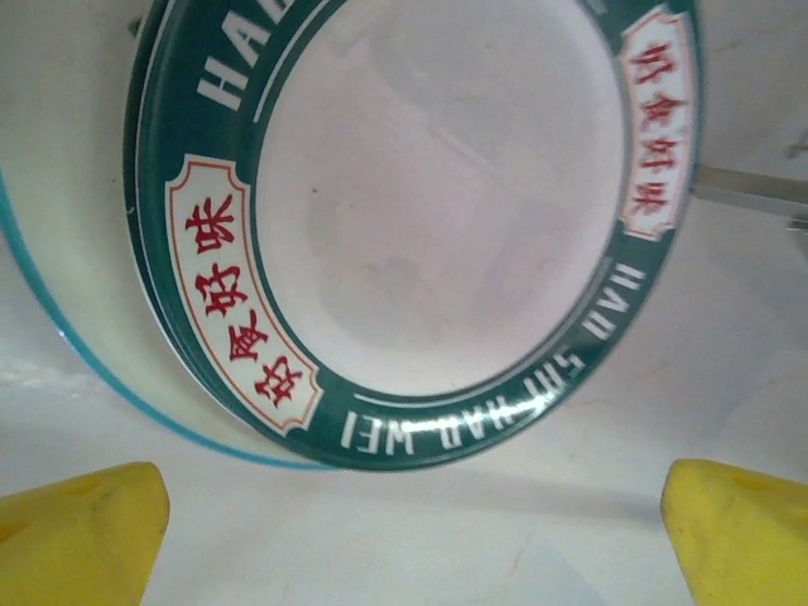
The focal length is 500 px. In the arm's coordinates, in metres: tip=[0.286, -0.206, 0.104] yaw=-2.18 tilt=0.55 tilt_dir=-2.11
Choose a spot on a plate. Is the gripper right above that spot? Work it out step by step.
Plate: at (405, 211)
Going straight down, the gripper lands at: (295, 347)
Error right in the image ≈ 0.047 m
Error up in the image ≈ 0.032 m
Image right, in the arm's axes = (cos(yaw), sin(yaw)) = (cos(-2.18), sin(-2.18)) = (-0.572, -0.820)
Image up, in the arm's axes = (-sin(yaw), cos(yaw)) = (0.820, -0.572)
Move = error right × image right + error up × image up = 0.047 × (-0.572, -0.820) + 0.032 × (0.820, -0.572) = (-0.001, -0.057) m
Goal = tip + move = (0.286, -0.206) + (-0.001, -0.057) = (0.285, -0.263) m
Length of the move = √((-0.001)² + (-0.057)²) = 0.057 m
Lined up (within 0.02 m)? 0.057 ≥ 0.02, so no
